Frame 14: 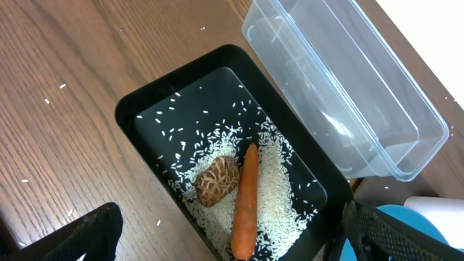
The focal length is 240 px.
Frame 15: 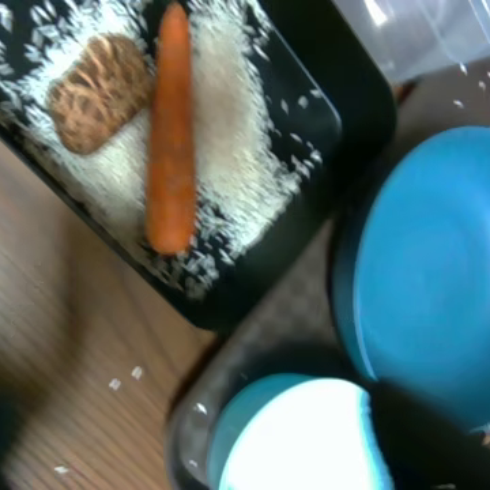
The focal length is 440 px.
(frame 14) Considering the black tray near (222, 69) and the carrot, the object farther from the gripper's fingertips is the black tray.
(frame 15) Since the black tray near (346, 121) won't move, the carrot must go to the right in the image to meet it.
